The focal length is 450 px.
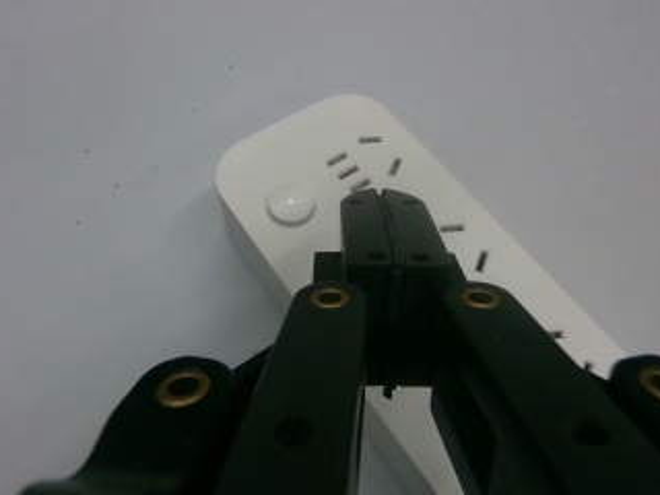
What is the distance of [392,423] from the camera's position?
11.3 centimetres

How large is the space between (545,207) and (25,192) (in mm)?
210

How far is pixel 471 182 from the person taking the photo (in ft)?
0.61

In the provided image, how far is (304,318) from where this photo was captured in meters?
0.07

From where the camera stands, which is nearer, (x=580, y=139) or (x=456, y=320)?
(x=456, y=320)

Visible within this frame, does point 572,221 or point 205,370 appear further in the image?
point 572,221

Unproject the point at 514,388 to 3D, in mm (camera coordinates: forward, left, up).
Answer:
(56, -24, -18)

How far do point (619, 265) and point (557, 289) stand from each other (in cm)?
6.0

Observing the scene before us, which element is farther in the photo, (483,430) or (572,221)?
(572,221)

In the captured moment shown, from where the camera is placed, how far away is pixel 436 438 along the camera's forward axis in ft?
0.37

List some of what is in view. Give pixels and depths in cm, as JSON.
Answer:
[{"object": "strip", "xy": [324, 155], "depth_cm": 15.1}]

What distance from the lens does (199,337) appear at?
0.15 m

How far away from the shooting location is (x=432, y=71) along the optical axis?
218mm

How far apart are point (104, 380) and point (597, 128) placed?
228 mm

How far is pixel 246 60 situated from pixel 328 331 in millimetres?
186

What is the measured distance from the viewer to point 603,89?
8.45 inches

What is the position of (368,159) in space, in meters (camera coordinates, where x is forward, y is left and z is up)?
(0.151, -0.013, 0.030)

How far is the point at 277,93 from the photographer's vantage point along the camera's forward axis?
20.8 centimetres
